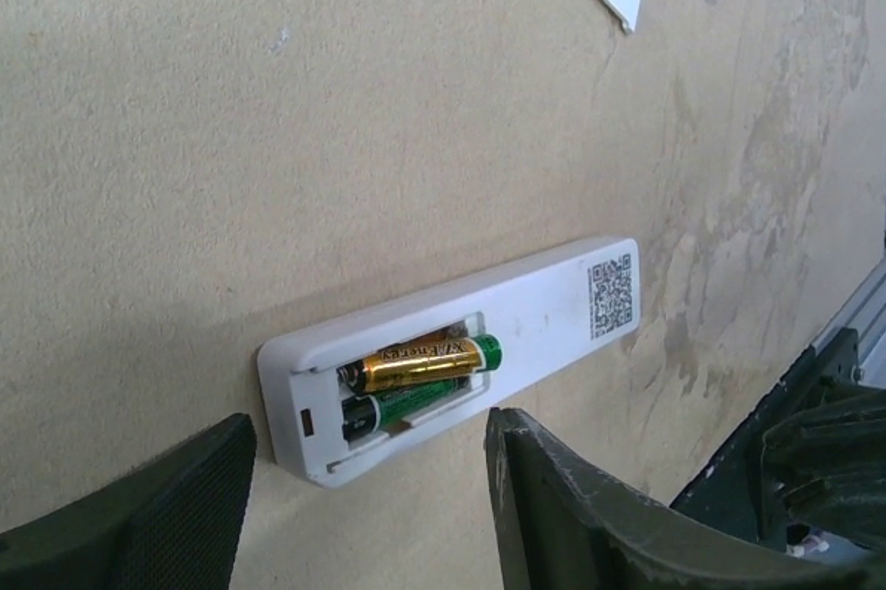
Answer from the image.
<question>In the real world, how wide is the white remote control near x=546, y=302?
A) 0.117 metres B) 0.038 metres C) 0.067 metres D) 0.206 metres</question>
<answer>B</answer>
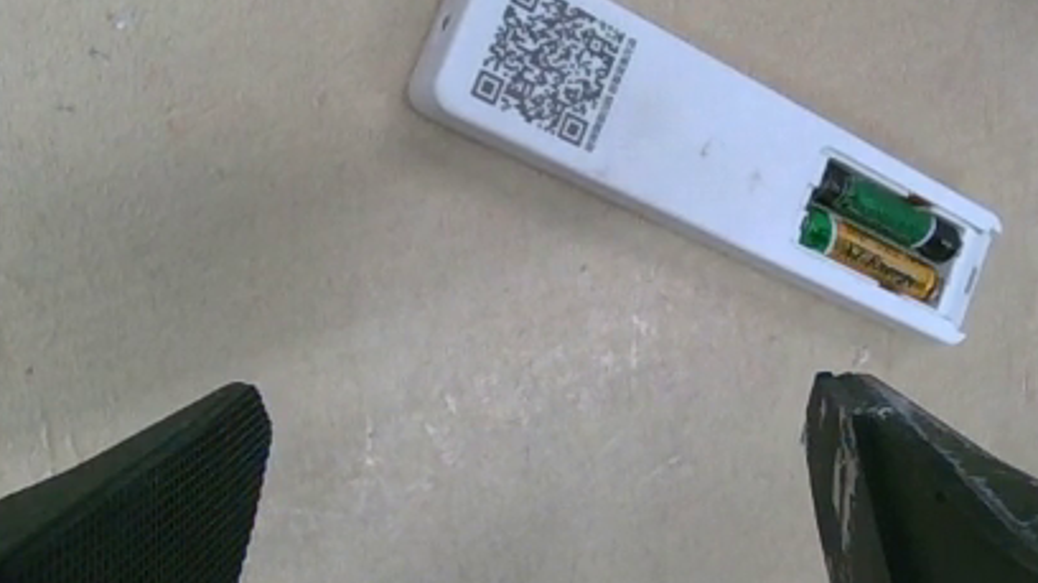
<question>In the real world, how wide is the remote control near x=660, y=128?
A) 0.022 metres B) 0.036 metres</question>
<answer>B</answer>
